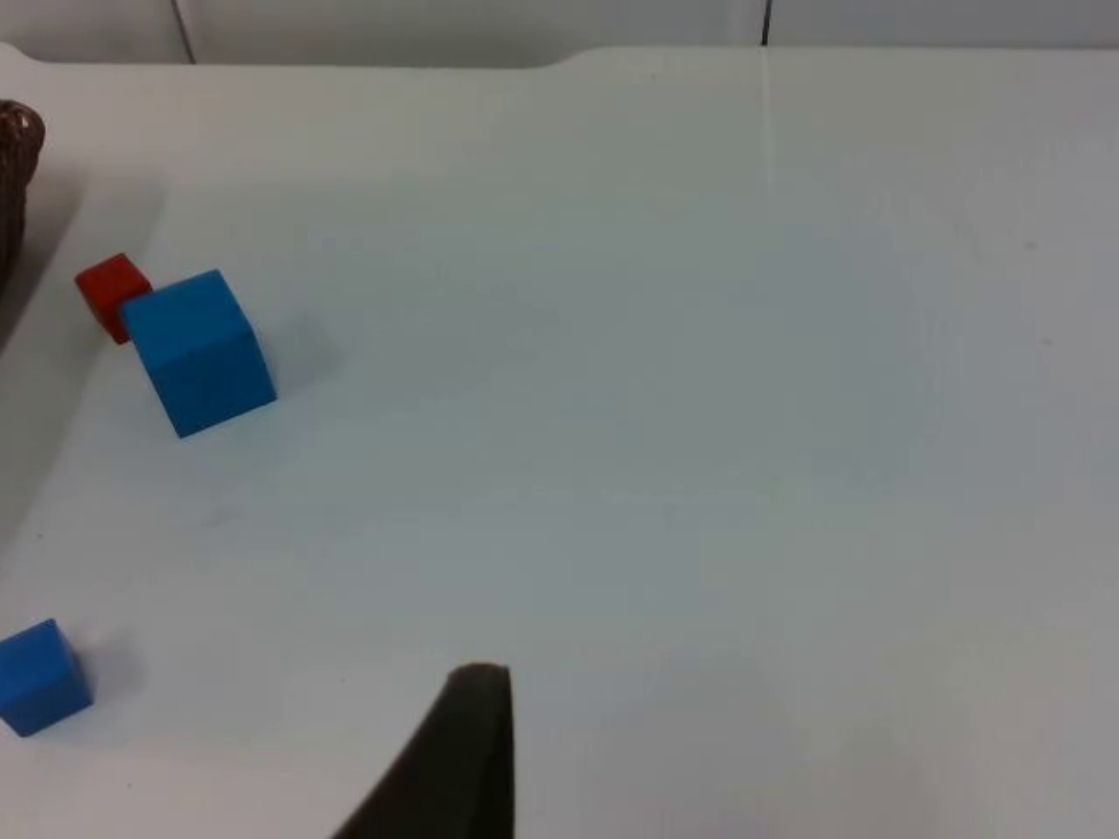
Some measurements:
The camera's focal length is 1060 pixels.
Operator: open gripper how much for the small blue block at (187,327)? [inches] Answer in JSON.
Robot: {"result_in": 1.9}
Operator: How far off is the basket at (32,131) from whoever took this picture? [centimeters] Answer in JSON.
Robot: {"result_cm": 56.2}
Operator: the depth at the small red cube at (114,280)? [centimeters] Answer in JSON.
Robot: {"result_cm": 54.3}
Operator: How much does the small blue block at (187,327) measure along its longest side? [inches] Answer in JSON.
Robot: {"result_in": 2.6}
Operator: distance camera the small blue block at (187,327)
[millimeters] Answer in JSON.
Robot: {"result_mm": 489}
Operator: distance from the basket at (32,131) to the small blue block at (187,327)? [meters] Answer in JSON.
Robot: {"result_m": 0.169}
